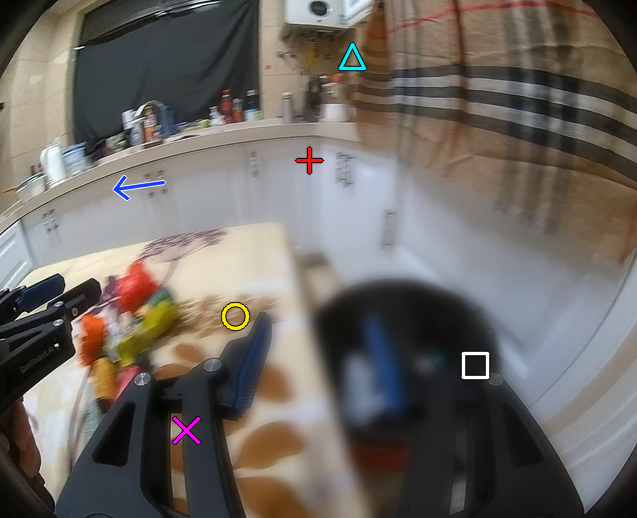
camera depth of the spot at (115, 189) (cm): 85.0
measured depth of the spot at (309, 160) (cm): 112.2
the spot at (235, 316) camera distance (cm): 24.2
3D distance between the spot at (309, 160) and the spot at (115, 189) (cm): 99.2
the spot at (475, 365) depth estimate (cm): 28.6
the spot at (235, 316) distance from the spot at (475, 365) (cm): 33.9
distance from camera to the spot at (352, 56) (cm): 116.2
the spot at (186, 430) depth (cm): 4.6
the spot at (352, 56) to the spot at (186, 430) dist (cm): 174.1
